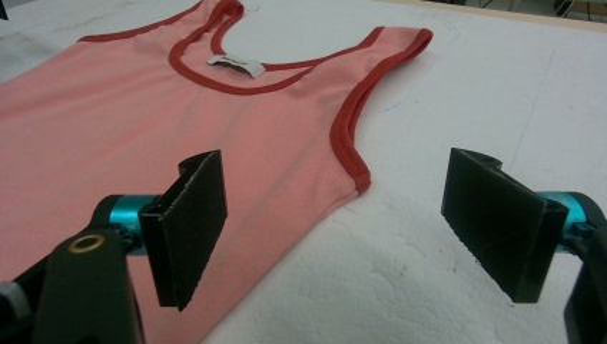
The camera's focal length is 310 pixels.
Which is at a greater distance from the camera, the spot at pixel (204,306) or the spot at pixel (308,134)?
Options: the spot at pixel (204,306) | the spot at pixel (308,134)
the spot at pixel (308,134)
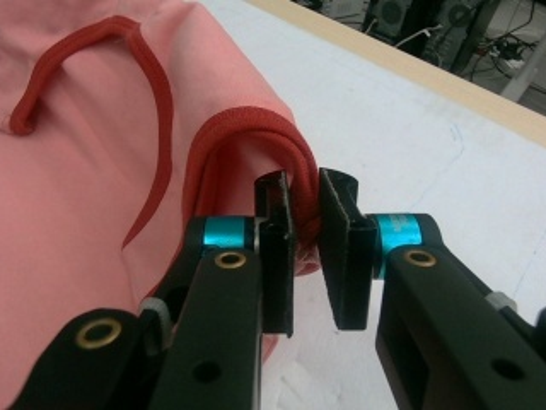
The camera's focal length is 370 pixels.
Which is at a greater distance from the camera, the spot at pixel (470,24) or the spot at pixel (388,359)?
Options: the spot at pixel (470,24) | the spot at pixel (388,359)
the spot at pixel (470,24)
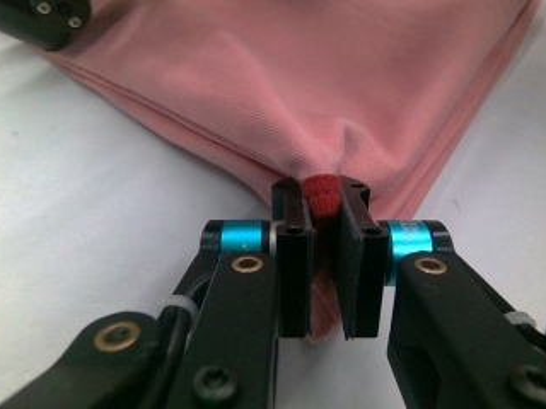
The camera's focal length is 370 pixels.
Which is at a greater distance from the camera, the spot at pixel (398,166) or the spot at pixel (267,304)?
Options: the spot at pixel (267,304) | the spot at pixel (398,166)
the spot at pixel (398,166)
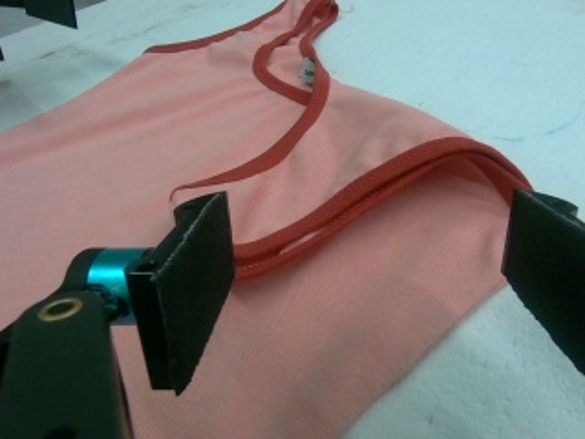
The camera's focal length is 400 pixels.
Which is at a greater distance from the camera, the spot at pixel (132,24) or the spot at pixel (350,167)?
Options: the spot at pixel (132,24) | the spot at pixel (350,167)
the spot at pixel (132,24)
